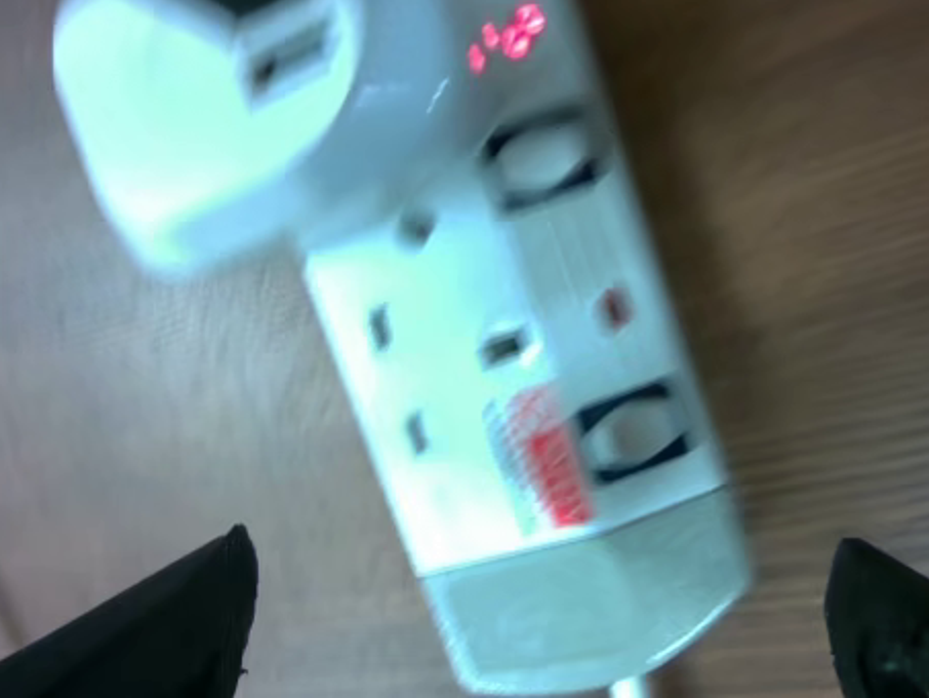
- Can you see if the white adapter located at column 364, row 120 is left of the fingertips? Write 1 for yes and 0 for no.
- 1
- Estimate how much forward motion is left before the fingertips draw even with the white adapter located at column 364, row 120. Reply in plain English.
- The approach depth from the fingertips to the white adapter located at column 364, row 120 is about 0.027 meters.
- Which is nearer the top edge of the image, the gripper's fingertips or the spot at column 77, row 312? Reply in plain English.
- The spot at column 77, row 312 is closer to the top edge than the gripper's fingertips.
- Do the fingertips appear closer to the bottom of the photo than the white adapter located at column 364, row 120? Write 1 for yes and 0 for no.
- 1.
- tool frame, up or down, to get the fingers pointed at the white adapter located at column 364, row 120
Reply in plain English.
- For pointing at the white adapter located at column 364, row 120, the required vertical shift in the tool frame is up.
